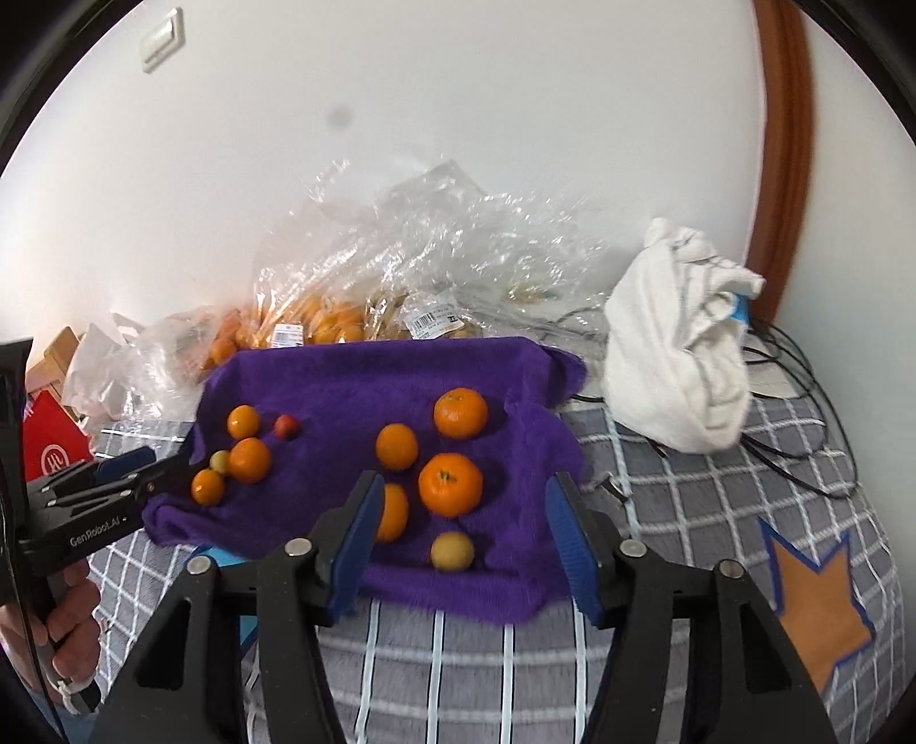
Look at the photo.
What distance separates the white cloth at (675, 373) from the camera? around 21.4 centimeters
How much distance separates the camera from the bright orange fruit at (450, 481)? around 21.4 centimeters
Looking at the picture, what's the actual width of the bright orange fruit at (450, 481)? around 4.2 centimeters
